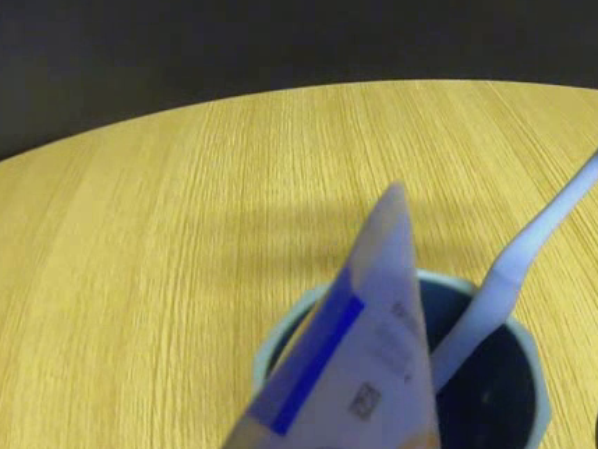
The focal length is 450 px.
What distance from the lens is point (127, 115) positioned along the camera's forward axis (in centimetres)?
36.7

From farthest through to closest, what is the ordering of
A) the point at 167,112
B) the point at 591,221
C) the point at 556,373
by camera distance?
the point at 167,112, the point at 591,221, the point at 556,373

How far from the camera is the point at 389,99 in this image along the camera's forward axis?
0.361 meters

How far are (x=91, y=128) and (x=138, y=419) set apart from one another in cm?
29.8

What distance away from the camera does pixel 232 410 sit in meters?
0.195

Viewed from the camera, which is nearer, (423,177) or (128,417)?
(128,417)

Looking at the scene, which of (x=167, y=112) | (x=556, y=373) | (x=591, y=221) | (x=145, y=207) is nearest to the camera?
(x=556, y=373)

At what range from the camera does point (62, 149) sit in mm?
390

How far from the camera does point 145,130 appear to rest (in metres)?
0.379

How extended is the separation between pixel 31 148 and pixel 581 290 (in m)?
0.475

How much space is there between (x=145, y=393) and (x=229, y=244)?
0.362 ft

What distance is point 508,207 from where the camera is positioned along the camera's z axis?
265 mm

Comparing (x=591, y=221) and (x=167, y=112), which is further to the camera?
(x=167, y=112)

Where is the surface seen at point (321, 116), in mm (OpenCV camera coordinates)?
(15, -100, 354)

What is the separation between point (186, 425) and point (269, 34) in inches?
11.70

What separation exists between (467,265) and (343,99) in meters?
0.205

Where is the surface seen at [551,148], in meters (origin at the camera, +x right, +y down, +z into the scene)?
(0.188, -0.078, 0.304)

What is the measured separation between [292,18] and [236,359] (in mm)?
263

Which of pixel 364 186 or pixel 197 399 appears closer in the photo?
pixel 197 399

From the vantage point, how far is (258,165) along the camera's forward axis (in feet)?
1.052

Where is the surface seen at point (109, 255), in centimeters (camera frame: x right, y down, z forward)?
(-12.7, 1.7, 28.1)

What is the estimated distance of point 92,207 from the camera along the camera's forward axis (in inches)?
12.62

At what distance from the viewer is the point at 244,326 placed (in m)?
0.228
